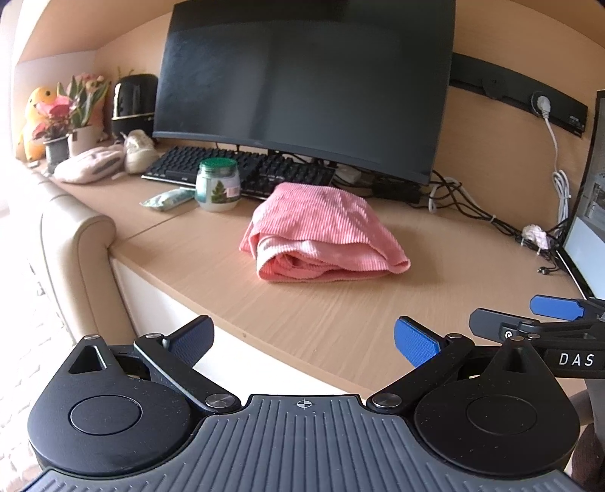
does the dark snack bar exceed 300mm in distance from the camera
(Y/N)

no dark snack bar in view

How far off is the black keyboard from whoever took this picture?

approx. 553mm

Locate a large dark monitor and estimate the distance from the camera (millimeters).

(303, 87), 467mm

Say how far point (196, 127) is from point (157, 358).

approx. 646mm

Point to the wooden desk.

(340, 326)

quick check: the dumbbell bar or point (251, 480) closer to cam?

not in this picture

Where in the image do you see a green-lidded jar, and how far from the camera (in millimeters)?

(217, 186), 447mm

